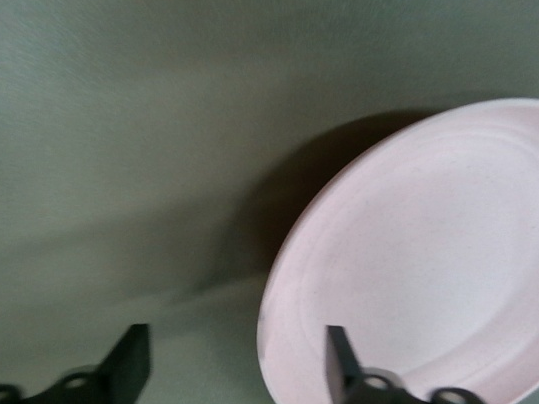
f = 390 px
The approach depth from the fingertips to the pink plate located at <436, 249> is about 3.8 centimeters.
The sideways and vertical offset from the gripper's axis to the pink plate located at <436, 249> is 10.0 centimeters to the right and 3.8 centimeters up.
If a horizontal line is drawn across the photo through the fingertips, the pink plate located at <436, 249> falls above it.
